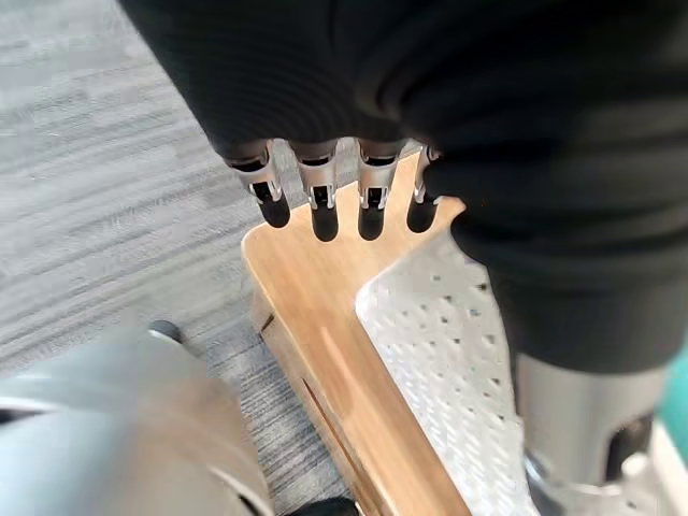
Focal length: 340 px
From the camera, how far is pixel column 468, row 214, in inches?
~3 in

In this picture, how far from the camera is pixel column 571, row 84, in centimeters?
~5 cm

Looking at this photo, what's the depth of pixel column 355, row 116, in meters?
~0.08 m

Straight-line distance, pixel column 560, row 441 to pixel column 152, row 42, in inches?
~5 in

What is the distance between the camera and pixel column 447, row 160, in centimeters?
~7 cm

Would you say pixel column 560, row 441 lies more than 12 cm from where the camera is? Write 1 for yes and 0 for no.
0

